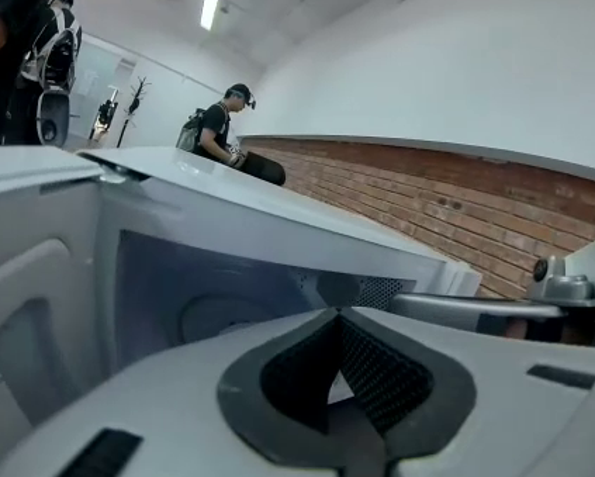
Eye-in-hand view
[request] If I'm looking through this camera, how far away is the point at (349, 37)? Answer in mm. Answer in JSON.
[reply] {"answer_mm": 1430}
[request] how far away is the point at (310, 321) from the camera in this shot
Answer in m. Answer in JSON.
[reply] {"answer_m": 0.100}
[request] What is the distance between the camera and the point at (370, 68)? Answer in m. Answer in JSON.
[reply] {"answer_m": 1.140}
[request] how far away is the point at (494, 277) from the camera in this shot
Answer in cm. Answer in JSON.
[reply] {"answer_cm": 59.1}
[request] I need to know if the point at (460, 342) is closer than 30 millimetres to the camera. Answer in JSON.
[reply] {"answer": false}
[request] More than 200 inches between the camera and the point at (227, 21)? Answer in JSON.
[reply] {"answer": false}
